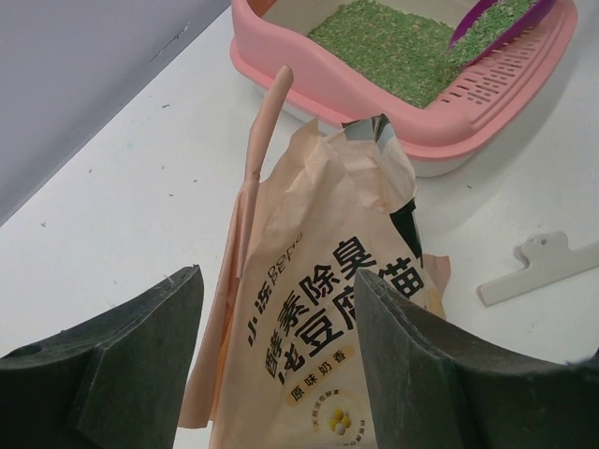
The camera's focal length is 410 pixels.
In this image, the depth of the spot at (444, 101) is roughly 42.0 centimetres.
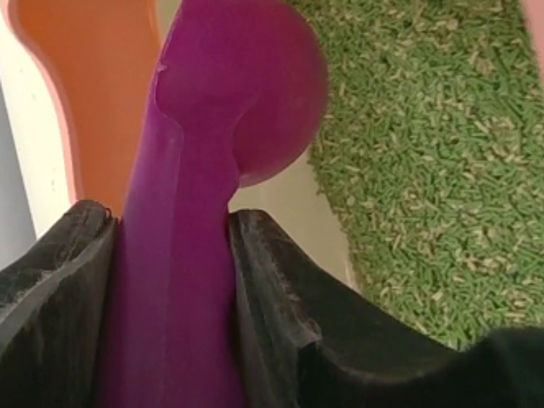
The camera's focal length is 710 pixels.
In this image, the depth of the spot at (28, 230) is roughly 92.5 centimetres.
